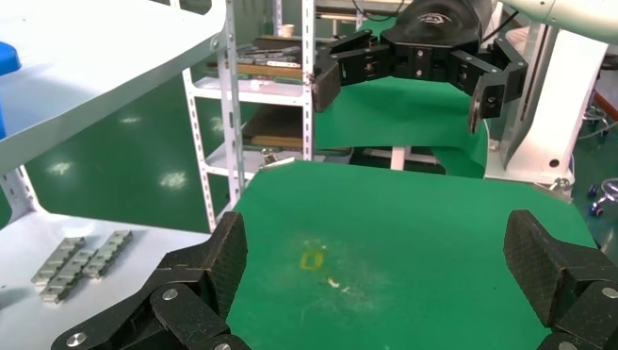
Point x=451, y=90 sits 131.1 cm from the camera.
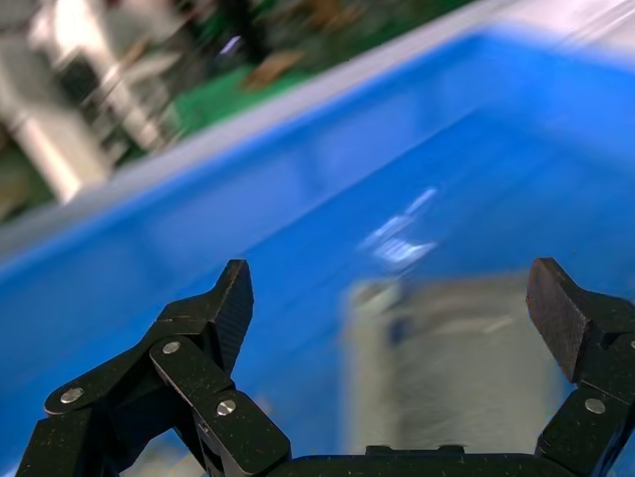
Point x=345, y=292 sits 27.2 cm from the camera.
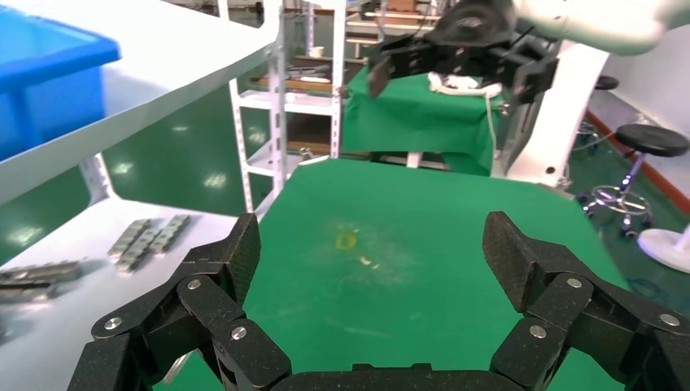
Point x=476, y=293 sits 51.3 cm from the camera.
